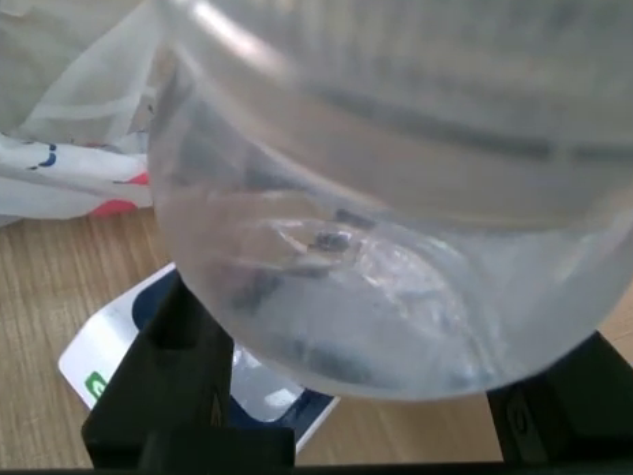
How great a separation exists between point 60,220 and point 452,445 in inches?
10.95

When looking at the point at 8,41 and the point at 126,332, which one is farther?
the point at 8,41

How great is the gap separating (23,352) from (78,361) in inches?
1.28

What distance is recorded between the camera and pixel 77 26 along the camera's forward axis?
28.8 cm

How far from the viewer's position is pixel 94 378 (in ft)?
0.555

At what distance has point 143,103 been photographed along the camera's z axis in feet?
0.930

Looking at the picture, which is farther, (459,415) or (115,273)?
(459,415)

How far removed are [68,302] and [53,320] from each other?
0.43 inches

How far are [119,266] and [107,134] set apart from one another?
86 millimetres

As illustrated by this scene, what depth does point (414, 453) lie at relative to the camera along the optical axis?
0.276m

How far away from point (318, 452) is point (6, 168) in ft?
0.655

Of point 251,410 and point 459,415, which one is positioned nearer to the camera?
point 251,410

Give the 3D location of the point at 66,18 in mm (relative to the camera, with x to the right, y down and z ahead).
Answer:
(-165, -145, 286)

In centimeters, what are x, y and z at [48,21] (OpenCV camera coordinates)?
(-17.1, -13.8, 27.5)

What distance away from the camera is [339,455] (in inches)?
9.69

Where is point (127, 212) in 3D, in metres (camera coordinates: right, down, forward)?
(-0.106, -0.014, 0.247)

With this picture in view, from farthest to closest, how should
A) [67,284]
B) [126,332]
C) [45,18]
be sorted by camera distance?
1. [45,18]
2. [67,284]
3. [126,332]

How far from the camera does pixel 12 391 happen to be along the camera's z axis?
0.571ft

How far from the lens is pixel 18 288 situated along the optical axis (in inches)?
7.66

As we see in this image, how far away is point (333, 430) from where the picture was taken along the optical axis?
252 millimetres

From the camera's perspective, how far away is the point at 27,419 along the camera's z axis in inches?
6.79

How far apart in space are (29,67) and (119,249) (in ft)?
0.402

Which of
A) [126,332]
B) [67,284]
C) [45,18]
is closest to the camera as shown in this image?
[126,332]
